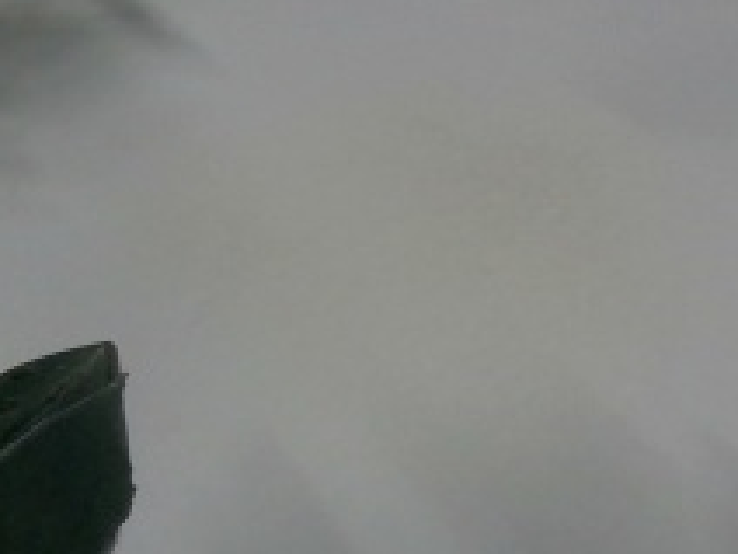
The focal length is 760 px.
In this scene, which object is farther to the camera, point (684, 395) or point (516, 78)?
point (516, 78)

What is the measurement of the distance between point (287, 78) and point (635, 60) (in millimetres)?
141

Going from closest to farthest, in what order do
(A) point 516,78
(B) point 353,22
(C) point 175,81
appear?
(A) point 516,78 < (C) point 175,81 < (B) point 353,22

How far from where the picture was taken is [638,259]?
0.210 m

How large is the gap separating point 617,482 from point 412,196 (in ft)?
0.395

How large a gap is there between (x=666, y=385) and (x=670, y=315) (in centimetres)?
2.5

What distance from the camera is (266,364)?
0.197 meters

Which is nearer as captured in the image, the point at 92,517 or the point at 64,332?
the point at 92,517

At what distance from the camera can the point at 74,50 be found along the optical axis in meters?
0.365

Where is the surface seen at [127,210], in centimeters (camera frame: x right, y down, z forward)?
(-8.0, -2.1, 25.9)

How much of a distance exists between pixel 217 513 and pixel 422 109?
0.178 metres

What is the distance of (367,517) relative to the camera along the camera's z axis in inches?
6.21

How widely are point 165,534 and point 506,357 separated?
90 mm

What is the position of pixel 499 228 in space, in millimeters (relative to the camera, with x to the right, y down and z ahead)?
(40, -14, 229)

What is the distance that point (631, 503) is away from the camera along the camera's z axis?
0.498ft

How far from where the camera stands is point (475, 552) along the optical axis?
148mm

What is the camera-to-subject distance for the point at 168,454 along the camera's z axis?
17.7cm

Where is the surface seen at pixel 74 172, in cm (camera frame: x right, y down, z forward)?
(-10.5, -3.7, 28.1)

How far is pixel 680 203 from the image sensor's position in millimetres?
227

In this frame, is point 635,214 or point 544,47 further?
point 544,47

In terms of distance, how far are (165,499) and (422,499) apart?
0.188 ft

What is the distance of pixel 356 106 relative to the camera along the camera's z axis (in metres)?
0.296

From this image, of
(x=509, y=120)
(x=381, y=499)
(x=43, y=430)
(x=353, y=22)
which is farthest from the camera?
(x=353, y=22)
